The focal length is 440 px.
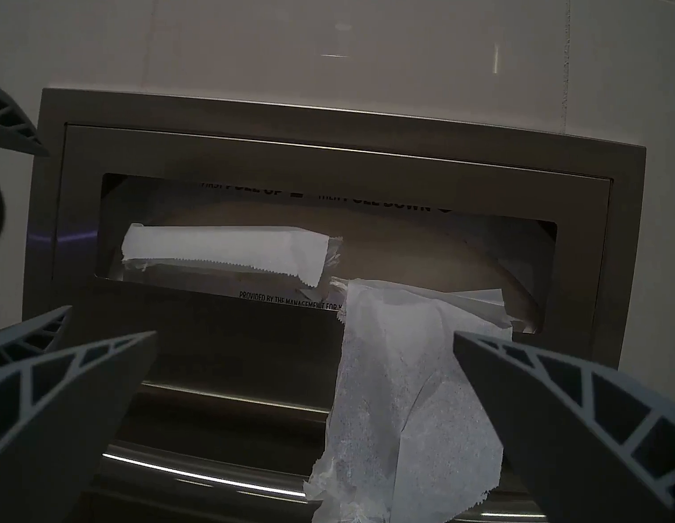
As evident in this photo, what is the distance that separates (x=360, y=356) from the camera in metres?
0.266

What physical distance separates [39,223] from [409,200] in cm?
27.0

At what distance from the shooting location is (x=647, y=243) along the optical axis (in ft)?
0.956

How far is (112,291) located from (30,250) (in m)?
0.075

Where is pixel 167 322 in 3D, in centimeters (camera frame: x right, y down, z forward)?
(-12.1, 4.5, 30.3)

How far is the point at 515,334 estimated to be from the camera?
0.300m

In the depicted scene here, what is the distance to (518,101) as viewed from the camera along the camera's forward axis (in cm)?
28.4

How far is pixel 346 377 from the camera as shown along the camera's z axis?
0.263 meters

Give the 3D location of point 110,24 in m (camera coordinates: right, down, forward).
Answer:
(-0.169, -0.175, 0.284)

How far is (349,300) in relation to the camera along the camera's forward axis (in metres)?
0.281

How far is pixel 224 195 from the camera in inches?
12.74

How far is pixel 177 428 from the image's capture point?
318mm

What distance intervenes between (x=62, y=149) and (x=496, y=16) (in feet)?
1.065

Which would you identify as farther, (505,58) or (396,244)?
(396,244)

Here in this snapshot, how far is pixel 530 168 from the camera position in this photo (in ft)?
0.927

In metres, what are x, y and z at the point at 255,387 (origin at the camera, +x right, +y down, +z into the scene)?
(-0.058, 0.092, 0.312)

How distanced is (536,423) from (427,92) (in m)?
0.249

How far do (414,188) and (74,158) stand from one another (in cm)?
24.3

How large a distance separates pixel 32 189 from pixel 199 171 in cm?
13.4
